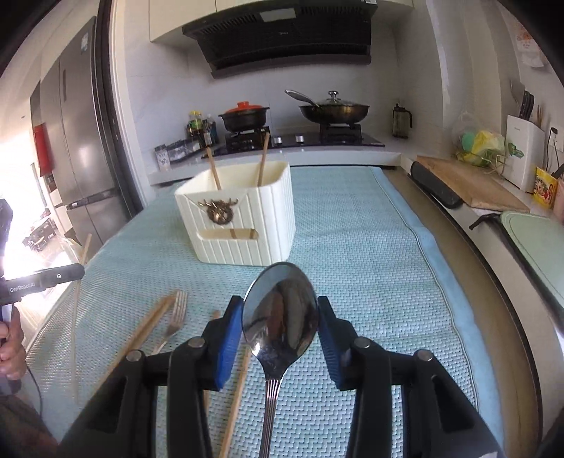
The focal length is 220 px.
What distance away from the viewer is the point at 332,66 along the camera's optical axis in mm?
876

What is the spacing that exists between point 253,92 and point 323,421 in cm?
139.1

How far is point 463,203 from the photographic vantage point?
0.964 feet

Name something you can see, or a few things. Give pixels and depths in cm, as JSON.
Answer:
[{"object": "shiny metal spoon", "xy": [280, 309], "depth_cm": 10.8}, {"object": "cream ribbed plastic utensil holder", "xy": [253, 226], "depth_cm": 28.2}, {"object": "metal fork", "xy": [175, 317], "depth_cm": 25.5}]

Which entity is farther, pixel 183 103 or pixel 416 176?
pixel 183 103

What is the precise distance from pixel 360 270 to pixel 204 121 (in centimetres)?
122.3

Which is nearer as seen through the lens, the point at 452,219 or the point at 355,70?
the point at 452,219

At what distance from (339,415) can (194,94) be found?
5.081 ft

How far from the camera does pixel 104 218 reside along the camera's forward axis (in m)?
0.94

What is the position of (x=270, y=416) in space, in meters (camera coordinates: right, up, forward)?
(-0.005, -0.101, 0.097)

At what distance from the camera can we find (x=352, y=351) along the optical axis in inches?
2.76

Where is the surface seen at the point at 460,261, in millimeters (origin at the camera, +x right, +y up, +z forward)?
(304, -29, 266)

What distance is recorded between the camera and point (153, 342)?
22.3cm

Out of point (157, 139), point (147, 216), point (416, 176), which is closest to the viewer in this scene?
point (416, 176)

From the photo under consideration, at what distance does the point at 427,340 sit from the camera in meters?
0.18

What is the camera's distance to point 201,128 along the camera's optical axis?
3.556 feet

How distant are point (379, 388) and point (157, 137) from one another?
3.766ft

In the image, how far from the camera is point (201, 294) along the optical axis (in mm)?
286
